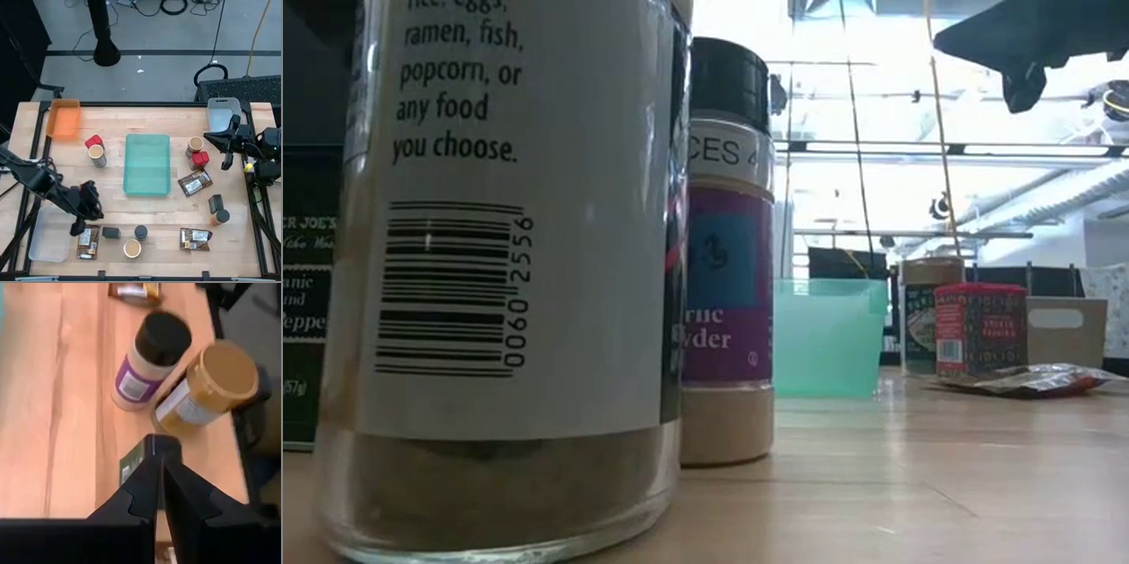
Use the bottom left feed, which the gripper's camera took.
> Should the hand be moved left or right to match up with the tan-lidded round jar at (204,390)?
The tan-lidded round jar at (204,390)? right.
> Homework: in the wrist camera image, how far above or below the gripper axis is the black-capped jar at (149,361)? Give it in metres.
Moving 0.033 m up aligns it.
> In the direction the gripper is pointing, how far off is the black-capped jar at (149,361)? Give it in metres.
Still 0.124 m.
